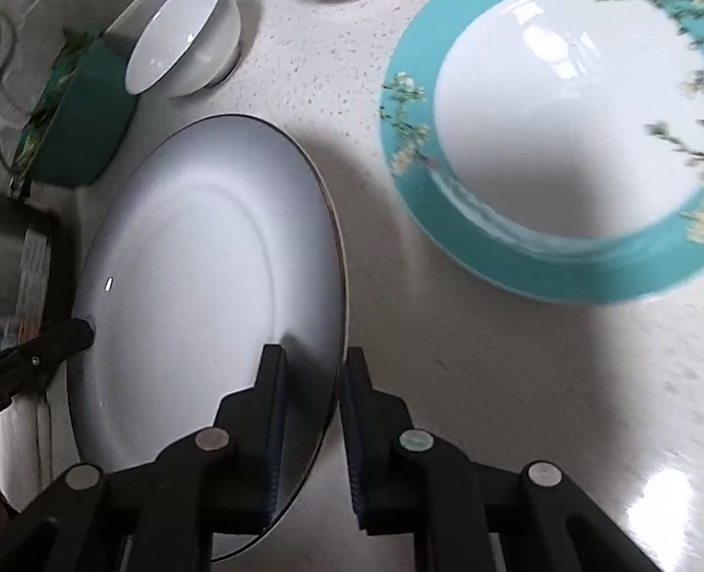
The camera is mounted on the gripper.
I need to know which is nearer the camera, the spot at pixel (632, 145) or the spot at pixel (381, 458).
Answer:
the spot at pixel (381, 458)
What is the depth value of the spot at pixel (88, 2)?
Answer:
0.308 metres
Of the spot at pixel (193, 171) and the spot at pixel (5, 463), which sits deeper in the scene?
Answer:
the spot at pixel (5, 463)
